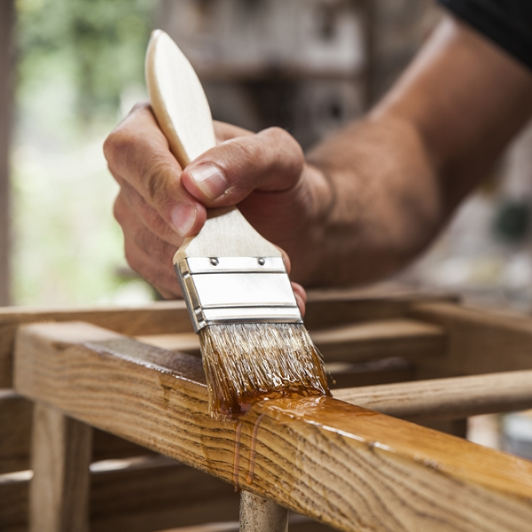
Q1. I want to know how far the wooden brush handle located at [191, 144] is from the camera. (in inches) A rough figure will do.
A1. It's about 20 in away.

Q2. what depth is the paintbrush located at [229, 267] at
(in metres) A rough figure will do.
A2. Roughly 0.46 m from the viewpoint.

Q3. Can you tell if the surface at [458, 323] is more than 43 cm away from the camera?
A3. Yes

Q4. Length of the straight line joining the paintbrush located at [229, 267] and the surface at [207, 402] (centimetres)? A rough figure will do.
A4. They're about 6 cm apart.

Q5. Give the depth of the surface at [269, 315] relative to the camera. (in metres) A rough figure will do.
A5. 0.46 m, roughly.

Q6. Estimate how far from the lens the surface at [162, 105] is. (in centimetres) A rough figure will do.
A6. The surface at [162, 105] sits about 52 cm away.

